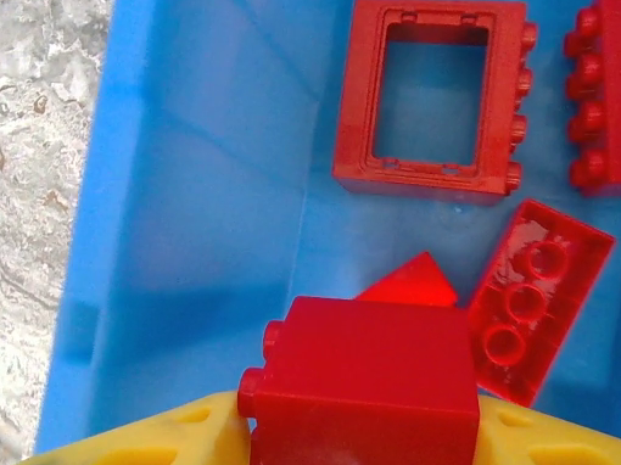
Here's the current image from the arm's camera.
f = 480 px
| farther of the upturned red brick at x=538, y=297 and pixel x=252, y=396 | upturned red brick at x=538, y=297 |
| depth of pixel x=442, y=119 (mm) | 184 |
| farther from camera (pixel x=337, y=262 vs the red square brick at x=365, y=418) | pixel x=337, y=262 |
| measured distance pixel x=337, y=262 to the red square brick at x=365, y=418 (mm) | 116 |
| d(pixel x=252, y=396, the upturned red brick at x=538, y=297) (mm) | 110 |
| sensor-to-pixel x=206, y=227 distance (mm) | 126 |
